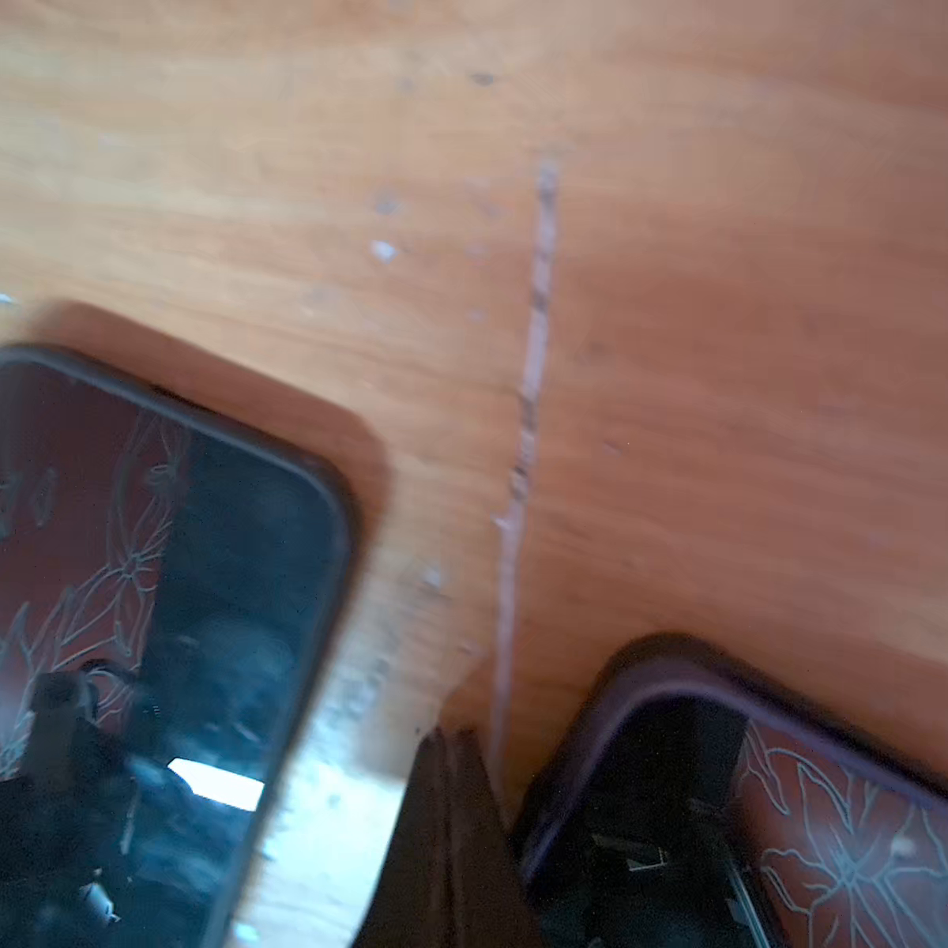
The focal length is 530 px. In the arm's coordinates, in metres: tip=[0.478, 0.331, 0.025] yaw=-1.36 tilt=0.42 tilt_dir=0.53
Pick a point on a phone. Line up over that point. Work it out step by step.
Phone: at (129, 581)
Where the gripper would land: (443, 756)
Offset right in the picture ≈ -0.053 m
Offset up in the picture ≈ 0.032 m
Picture right, in the arm's axes = (cos(yaw), sin(yaw)) = (cos(-1.36), sin(-1.36)) = (0.209, -0.978)
Picture up, in the arm's axes = (-sin(yaw), cos(yaw)) = (0.978, 0.209)
Move = offset right × picture right + offset up × picture up = -0.053 × (0.209, -0.978) + 0.032 × (0.978, 0.209) = (0.020, 0.059) m
Target = tip + move = (0.478, 0.331) + (0.020, 0.059) = (0.498, 0.390) m
Distance to move = √(0.020² + 0.059²) = 0.062 m
Lined up to begin with (within 0.02 m)? 0.062 ≥ 0.02, so no
